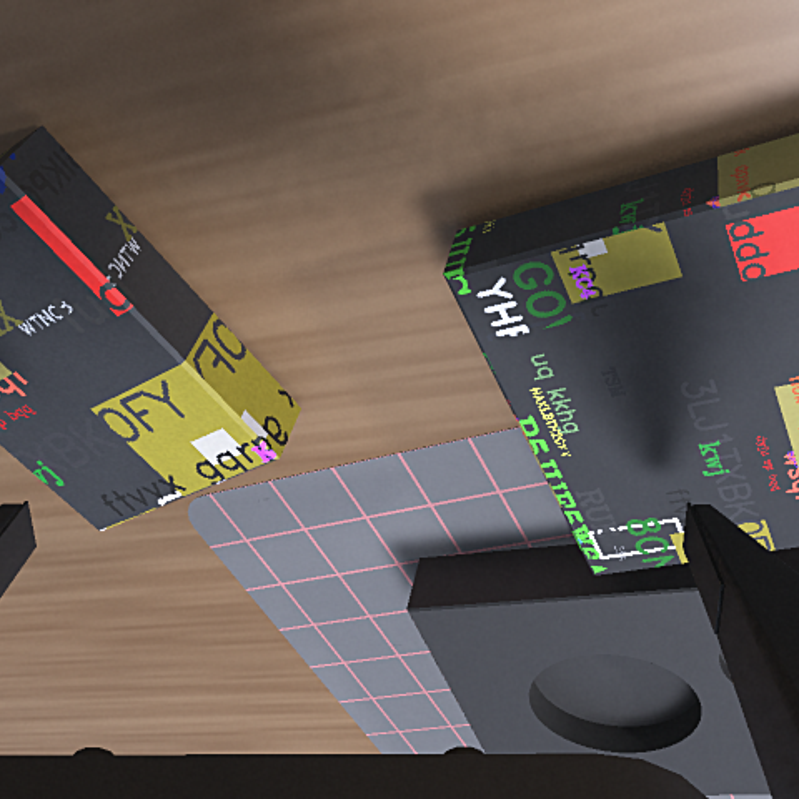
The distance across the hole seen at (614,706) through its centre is 3.9 centimeters.
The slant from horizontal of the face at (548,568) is 90°.
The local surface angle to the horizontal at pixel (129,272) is 90°.
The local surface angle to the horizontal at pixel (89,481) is 0°.
